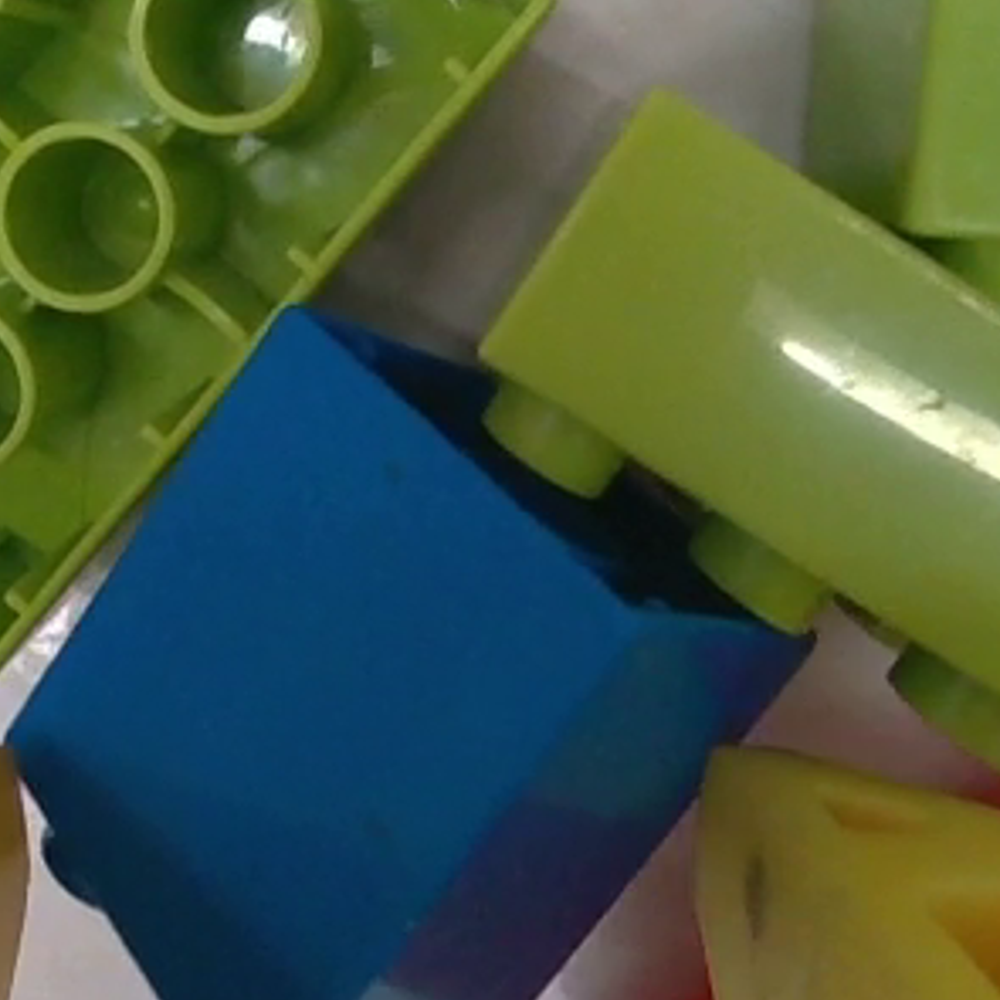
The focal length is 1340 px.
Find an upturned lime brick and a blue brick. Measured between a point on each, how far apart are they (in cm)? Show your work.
Upturned lime brick: pixel (100, 177), depth ≈ 10.5 cm
Blue brick: pixel (354, 720), depth ≈ 8.1 cm
Difference in the image plane ≈ 4.1 cm
Depth difference = 10.5 - 8.1 = 2.4 cm
Total distance = √(difference in the image plane² + depth difference²) = √(4.1² + 2.4²) = 4.8 cm
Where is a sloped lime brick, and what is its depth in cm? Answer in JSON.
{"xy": [862, 415], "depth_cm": 7.4}
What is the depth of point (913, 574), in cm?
7.5
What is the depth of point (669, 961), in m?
0.12
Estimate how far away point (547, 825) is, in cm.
8.2
